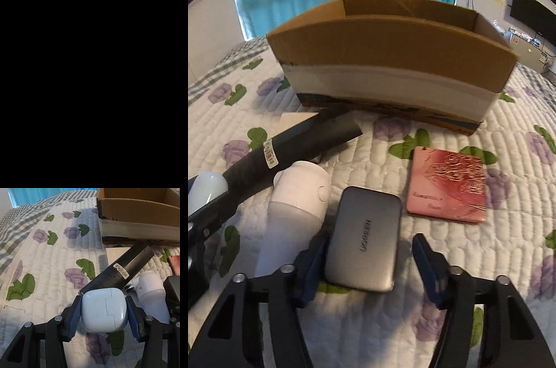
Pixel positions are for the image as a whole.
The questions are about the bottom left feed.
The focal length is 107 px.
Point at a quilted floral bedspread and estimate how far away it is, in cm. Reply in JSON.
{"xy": [42, 260], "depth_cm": 14.0}
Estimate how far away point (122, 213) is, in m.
0.151
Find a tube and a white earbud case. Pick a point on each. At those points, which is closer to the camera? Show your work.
Tube: at (121, 268), depth: about 15.7 cm
White earbud case: at (104, 309), depth: about 9.6 cm
Depths: 9.6 < 15.7
Closer: white earbud case
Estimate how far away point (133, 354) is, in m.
0.102
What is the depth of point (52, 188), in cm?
92.0
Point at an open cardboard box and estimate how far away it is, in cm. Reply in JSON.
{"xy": [143, 210], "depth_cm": 14.1}
